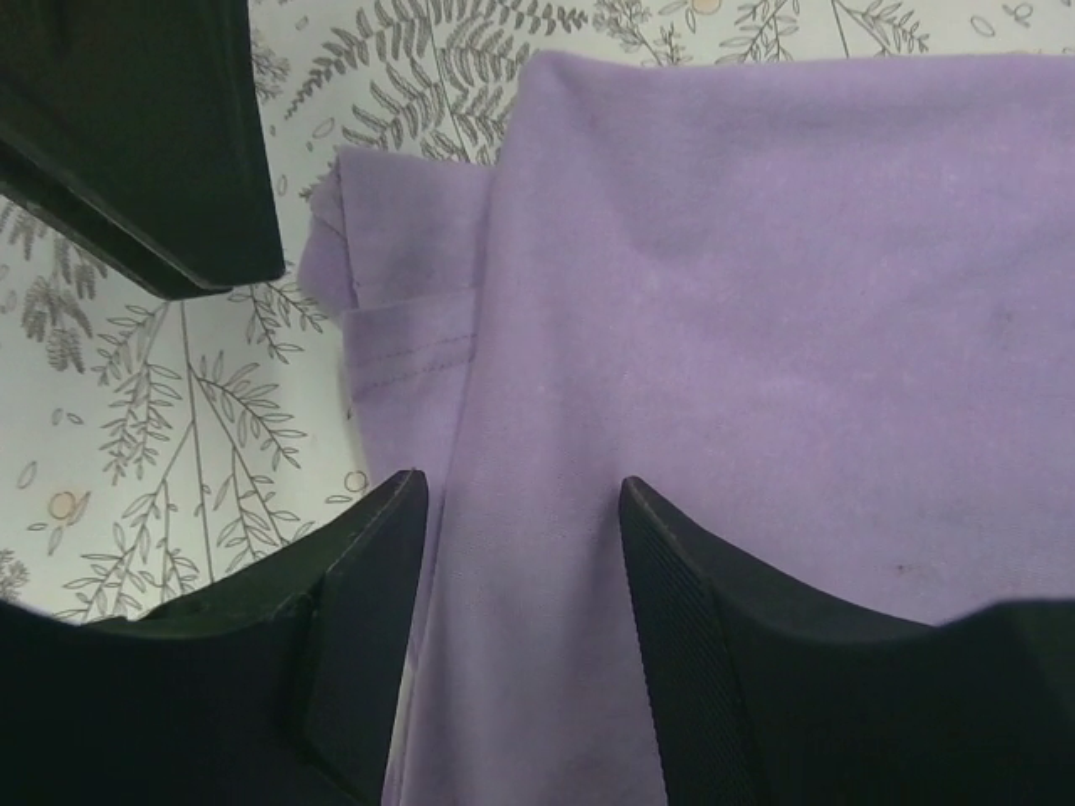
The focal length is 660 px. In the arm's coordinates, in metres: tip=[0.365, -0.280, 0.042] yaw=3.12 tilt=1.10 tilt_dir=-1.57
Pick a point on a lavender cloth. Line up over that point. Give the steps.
Lavender cloth: at (775, 289)
Spot straight below the gripper: (519, 491)
Gap right in the image ≈ 0.062 m
Gap up in the image ≈ 0.048 m
Image right, in the arm's axes = (cos(yaw), sin(yaw)) = (cos(3.12), sin(3.12)) = (-1.000, 0.022)
Image up, in the arm's axes = (-sin(yaw), cos(yaw)) = (-0.022, -1.000)
Move = gap right · image right + gap up · image up = 0.062 · (-1.000, 0.022) + 0.048 · (-0.022, -1.000) = (-0.063, -0.047) m
Target = tip + move = (0.365, -0.280) + (-0.063, -0.047) = (0.302, -0.327) m
Length of the move = √((-0.063)² + (-0.047)²) = 0.079 m
Lined up before moving (within 0.02 m)? 0.079 ≥ 0.02, so no
